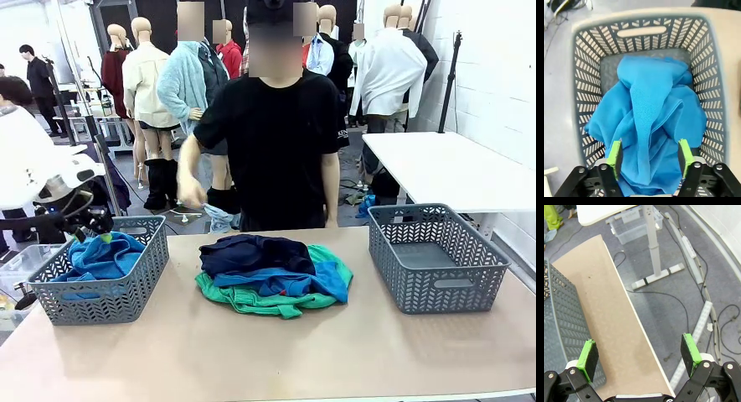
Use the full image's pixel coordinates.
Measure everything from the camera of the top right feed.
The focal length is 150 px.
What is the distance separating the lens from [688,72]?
11.45 inches

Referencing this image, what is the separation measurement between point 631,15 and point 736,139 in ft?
1.14

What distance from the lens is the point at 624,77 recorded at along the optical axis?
0.20m

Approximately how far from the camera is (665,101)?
18.9cm

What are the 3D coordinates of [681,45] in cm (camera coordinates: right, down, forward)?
(8.4, -11.4, 30.1)

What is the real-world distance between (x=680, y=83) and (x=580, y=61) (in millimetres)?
187

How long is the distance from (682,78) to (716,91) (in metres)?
0.08

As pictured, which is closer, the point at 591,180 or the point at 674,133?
the point at 591,180

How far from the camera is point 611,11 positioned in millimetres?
1225

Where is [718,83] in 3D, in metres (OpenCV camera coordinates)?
(0.112, -0.022, 0.200)

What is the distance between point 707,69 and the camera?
0.23 metres

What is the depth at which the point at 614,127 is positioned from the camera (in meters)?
0.18

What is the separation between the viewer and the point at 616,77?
0.32m

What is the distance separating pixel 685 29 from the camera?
0.24 m

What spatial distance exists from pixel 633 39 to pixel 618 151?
0.689ft

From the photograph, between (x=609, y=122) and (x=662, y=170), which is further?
(x=662, y=170)

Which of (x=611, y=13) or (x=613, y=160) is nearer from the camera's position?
(x=613, y=160)
